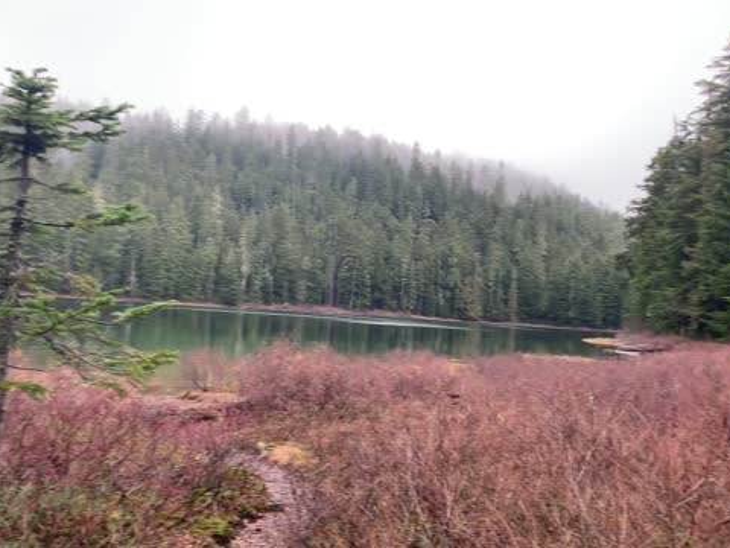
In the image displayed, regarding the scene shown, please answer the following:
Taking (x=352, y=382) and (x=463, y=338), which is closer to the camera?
(x=352, y=382)

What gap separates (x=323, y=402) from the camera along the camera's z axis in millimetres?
15631

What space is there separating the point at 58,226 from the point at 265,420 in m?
9.49

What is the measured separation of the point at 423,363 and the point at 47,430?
45.0ft

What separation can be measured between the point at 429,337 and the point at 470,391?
4491 centimetres

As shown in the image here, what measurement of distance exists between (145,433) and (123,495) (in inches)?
103

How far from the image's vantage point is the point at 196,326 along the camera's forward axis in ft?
163

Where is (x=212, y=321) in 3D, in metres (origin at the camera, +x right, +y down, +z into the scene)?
(-13.77, 4.33, 56.64)

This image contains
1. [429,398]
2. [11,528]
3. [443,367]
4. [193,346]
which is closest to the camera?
[11,528]

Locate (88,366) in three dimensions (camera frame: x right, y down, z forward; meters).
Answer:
(-3.06, 1.02, 7.01)

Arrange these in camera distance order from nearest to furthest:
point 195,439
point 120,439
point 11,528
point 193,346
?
point 11,528
point 120,439
point 195,439
point 193,346

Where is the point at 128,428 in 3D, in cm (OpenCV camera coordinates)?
(-324, 212, 863)

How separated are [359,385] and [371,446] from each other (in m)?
7.63

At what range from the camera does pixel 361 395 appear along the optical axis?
15.8 m

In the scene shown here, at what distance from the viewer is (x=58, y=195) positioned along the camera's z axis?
6.95 meters

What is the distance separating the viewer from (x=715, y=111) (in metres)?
33.2

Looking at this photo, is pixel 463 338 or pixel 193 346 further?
pixel 463 338

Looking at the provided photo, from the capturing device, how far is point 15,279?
20.8ft

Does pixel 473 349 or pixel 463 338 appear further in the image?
pixel 463 338

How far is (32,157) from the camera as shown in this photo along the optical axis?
22.4 ft

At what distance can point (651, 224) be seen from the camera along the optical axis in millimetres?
42398

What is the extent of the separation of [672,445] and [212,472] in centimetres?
577

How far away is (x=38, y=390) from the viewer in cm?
582
